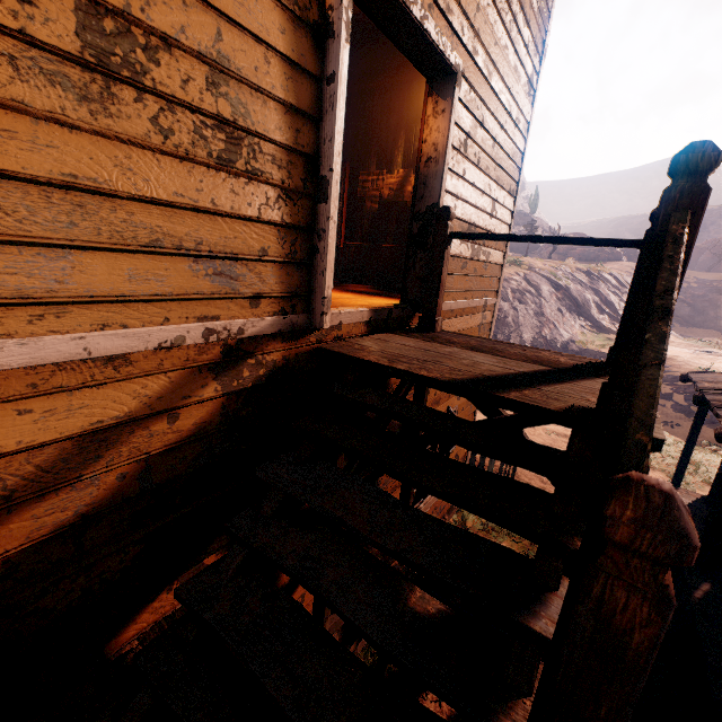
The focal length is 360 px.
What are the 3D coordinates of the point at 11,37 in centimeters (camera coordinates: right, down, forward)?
(-112, -104, 116)

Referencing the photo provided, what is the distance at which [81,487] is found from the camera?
1.62 metres

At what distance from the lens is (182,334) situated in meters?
1.83

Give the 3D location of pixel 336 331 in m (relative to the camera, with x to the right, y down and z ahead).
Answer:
(-0.19, -0.24, 2.87)

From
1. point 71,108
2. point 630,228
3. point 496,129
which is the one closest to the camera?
point 71,108

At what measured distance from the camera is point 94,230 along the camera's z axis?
144cm

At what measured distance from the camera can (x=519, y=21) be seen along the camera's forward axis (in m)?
4.45

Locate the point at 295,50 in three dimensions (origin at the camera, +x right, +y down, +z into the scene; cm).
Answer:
(-36, -172, 199)

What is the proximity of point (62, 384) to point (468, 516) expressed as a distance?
806 cm

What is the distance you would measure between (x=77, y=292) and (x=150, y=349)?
374 millimetres

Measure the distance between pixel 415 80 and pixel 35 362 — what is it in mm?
7641

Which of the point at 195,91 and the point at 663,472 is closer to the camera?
the point at 195,91

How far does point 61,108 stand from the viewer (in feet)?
4.20

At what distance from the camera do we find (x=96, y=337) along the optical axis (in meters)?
1.52

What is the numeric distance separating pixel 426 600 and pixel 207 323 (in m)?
1.71

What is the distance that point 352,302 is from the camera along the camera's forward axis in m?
4.27

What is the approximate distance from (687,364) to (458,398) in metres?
19.7

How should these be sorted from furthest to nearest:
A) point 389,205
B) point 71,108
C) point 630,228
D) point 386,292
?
point 630,228, point 389,205, point 386,292, point 71,108

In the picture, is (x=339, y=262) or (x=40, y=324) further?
(x=339, y=262)

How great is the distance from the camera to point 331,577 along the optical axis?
167 centimetres

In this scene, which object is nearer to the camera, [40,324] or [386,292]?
[40,324]

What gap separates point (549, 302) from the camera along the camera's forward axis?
2502cm

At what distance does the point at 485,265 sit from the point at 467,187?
4.91 feet
